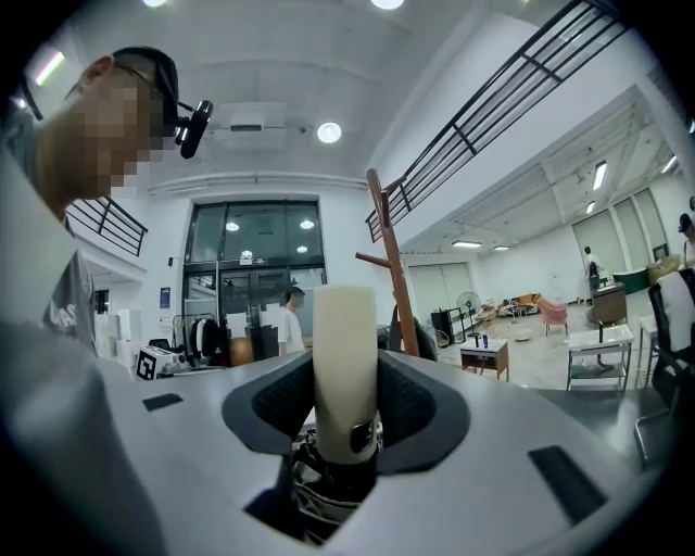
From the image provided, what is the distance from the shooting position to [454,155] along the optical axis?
1.888 meters

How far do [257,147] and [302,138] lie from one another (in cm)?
115.4

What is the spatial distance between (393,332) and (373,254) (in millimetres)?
3957

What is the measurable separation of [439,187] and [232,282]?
14.763ft

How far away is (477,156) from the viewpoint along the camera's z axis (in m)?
1.435

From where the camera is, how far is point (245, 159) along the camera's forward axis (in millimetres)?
3487

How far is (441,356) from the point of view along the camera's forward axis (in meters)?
3.369

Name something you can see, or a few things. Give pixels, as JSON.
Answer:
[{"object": "cream handle", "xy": [344, 364]}, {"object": "folded canopy", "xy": [327, 493]}]

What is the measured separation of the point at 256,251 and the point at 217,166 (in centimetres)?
262.0

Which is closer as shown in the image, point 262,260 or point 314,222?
point 262,260

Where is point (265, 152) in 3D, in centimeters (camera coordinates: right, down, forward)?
(-218.8, -318.7, 347.9)

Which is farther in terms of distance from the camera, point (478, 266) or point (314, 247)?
point (478, 266)

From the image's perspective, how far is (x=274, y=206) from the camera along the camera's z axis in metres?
4.242

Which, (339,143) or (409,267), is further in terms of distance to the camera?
(409,267)

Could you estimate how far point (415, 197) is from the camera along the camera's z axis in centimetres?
278.4

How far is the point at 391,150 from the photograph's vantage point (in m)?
3.316

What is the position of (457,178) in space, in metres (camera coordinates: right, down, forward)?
(1.460, -1.270, 1.780)

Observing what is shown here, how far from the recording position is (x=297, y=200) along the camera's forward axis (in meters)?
4.489
